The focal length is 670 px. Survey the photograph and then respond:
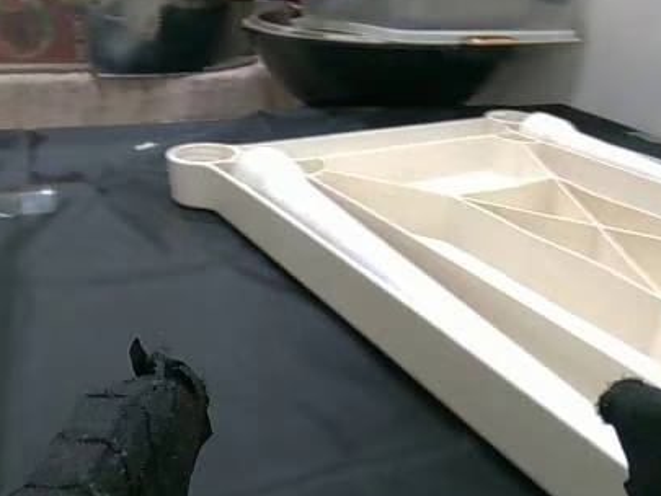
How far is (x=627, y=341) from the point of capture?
0.307 meters

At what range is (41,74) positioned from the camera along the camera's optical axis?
0.890 m

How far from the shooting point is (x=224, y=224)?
449 millimetres

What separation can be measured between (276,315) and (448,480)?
0.136 m

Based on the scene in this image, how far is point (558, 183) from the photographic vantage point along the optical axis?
463mm

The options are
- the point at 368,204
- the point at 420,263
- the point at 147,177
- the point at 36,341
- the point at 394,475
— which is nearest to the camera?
the point at 394,475

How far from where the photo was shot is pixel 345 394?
11.04 inches

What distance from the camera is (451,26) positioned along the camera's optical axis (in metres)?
0.723

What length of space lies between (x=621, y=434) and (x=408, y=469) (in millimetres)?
153

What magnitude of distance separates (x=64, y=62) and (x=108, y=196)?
49.9cm

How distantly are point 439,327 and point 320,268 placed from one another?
0.095 metres

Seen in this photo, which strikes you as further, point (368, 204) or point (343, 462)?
point (368, 204)

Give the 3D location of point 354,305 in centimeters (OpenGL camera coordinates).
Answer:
(1.2, -2.9, -33.0)

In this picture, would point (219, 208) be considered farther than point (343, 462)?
Yes

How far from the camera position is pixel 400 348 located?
30.0 cm

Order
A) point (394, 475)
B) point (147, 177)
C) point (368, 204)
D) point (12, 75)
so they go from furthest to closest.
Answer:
1. point (12, 75)
2. point (147, 177)
3. point (368, 204)
4. point (394, 475)

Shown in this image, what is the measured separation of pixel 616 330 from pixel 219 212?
0.877 feet

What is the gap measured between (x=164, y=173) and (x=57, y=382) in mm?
285

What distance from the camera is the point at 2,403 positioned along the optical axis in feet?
0.864

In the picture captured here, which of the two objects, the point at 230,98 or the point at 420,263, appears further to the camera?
the point at 230,98

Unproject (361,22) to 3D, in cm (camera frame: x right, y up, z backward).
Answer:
(3.5, 24.8, -75.5)

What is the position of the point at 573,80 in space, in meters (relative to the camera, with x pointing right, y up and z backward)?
(0.292, 0.200, -0.801)

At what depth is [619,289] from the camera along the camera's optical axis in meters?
0.324
